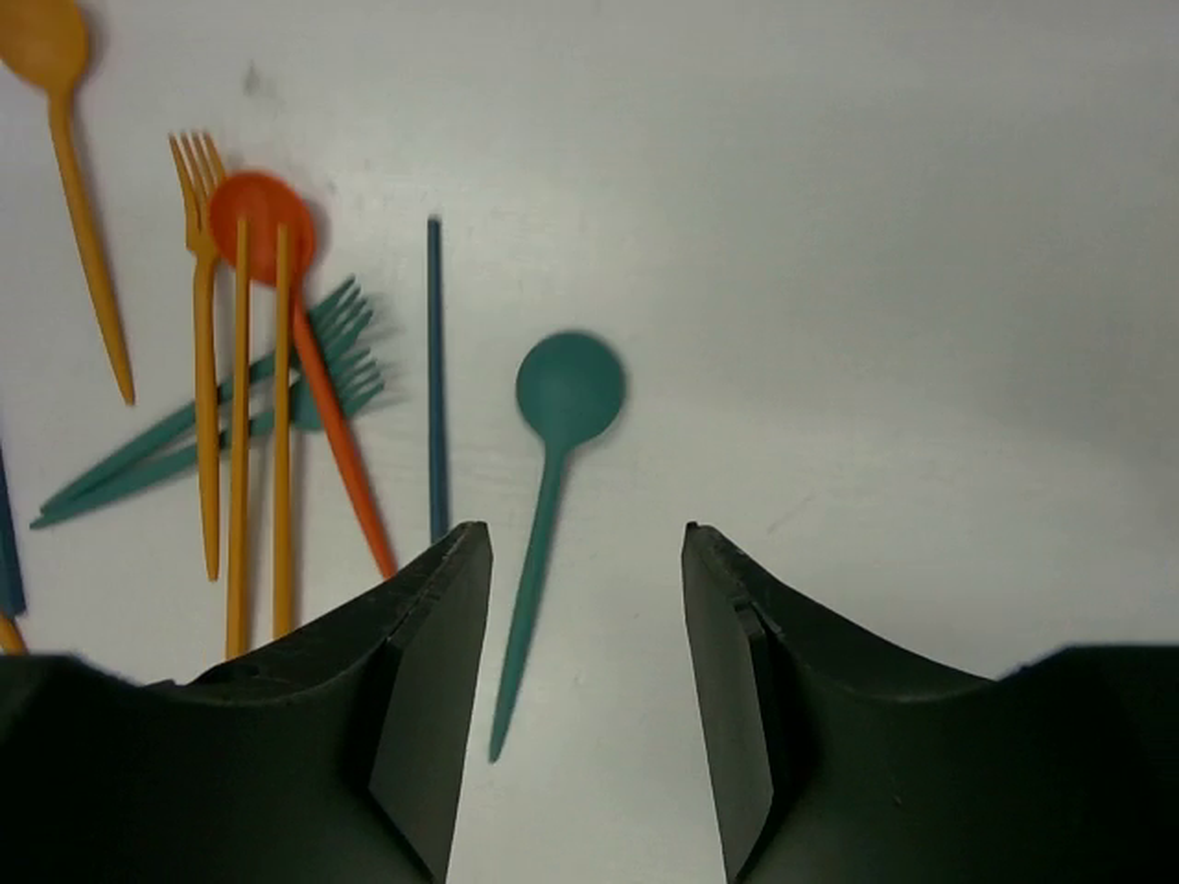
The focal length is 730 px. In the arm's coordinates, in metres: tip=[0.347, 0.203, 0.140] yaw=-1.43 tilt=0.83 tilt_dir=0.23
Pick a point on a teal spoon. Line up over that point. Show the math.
Teal spoon: at (571, 382)
Where the gripper would land: (624, 483)
Error right in the picture ≈ -0.020 m
Error up in the picture ≈ 0.039 m
Picture right, in the arm's axes = (cos(yaw), sin(yaw)) = (cos(-1.43), sin(-1.43)) = (0.140, -0.990)
Picture up, in the arm's axes = (-sin(yaw), cos(yaw)) = (0.990, 0.140)
Move = error right × picture right + error up × picture up = -0.020 × (0.140, -0.990) + 0.039 × (0.990, 0.140) = (0.036, 0.025) m
New position = tip + move = (0.347, 0.203) + (0.036, 0.025) = (0.383, 0.228) m
Distance to move = √(0.036² + 0.025²) = 0.044 m
Lined up before the move (within 0.02 m)? 0.044 ≥ 0.02, so no
